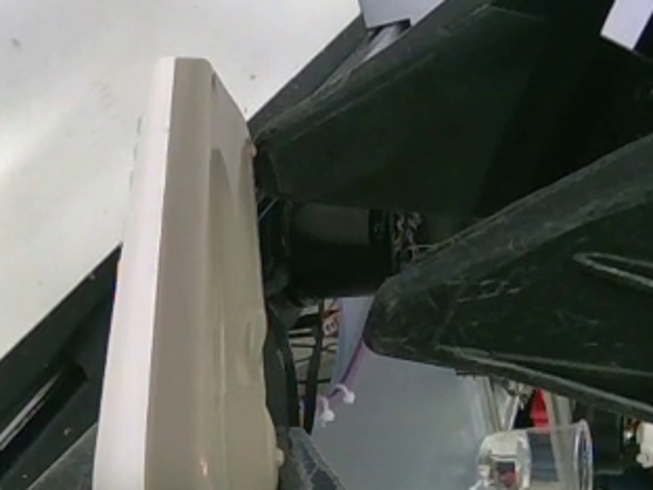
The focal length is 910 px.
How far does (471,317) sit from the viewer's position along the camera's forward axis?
0.153m

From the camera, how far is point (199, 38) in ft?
1.553

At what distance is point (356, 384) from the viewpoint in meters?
0.623

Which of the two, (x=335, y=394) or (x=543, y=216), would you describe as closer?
(x=543, y=216)

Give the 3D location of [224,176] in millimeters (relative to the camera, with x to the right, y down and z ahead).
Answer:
(-19, -12, 168)

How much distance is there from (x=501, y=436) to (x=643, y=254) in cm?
80.0

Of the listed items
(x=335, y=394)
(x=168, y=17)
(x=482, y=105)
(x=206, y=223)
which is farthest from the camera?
(x=335, y=394)

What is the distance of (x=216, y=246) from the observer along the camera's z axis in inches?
5.64

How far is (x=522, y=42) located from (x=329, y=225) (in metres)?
0.287

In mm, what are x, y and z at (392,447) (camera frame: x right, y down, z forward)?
(49, 153, 680)

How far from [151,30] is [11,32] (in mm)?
100

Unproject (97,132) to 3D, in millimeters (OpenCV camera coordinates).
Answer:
(-98, -47, 386)

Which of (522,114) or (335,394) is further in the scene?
(335,394)

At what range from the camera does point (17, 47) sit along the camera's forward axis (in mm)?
345

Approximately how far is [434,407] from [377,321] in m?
0.650

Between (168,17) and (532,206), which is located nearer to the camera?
(532,206)

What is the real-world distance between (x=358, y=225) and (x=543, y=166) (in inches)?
10.41

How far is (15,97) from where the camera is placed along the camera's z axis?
34.0cm

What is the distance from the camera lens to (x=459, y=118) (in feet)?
0.701

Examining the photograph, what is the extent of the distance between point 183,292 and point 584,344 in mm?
77

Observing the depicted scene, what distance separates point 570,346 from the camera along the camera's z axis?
0.164m

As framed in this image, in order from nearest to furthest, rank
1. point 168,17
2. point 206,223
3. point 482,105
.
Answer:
1. point 206,223
2. point 482,105
3. point 168,17

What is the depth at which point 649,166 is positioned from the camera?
15.0 cm
